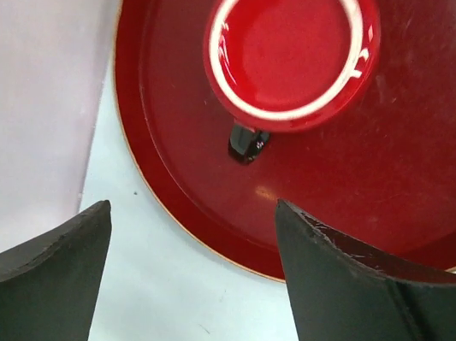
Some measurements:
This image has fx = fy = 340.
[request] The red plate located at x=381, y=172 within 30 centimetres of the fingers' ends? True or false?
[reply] True
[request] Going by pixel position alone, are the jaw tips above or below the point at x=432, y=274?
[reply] The jaw tips appear above the point at x=432, y=274 in the photo.
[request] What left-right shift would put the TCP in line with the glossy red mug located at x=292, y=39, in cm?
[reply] Probably 4.5 centimetres to the right.
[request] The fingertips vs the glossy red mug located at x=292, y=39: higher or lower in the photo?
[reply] The fingertips are lower in the photo.
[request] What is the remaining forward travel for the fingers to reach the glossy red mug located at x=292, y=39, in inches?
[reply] I'd say 2.3 inches.
